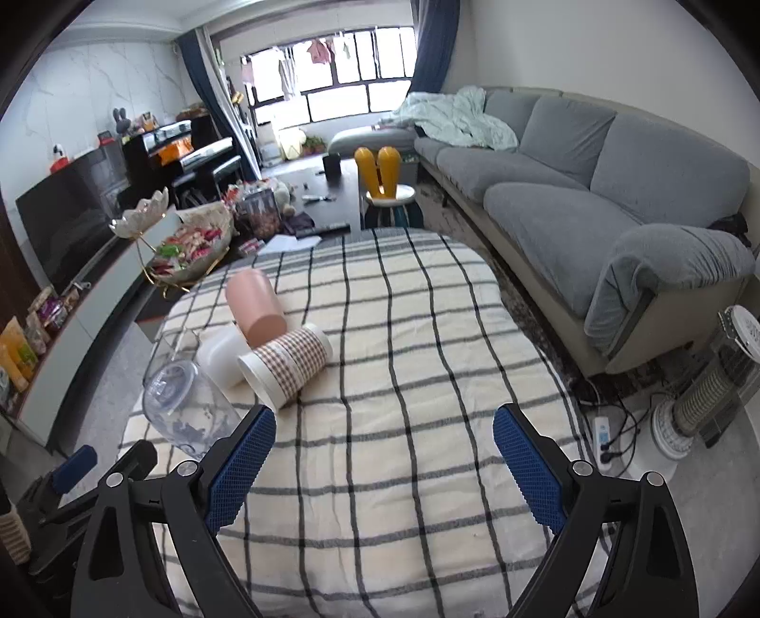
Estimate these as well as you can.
Question: Determine whether the paper cup seen at (278,368) is narrower than 0.02 m.
Answer: Nope.

Question: How far is the paper cup seen at (278,368) from me, looking through this camera (meters)? Digits only.
Answer: 0.274

Question: The checked cloth seen at (386,503) or the pink cup seen at (251,299): which one is nearer the camera?
Answer: checked cloth

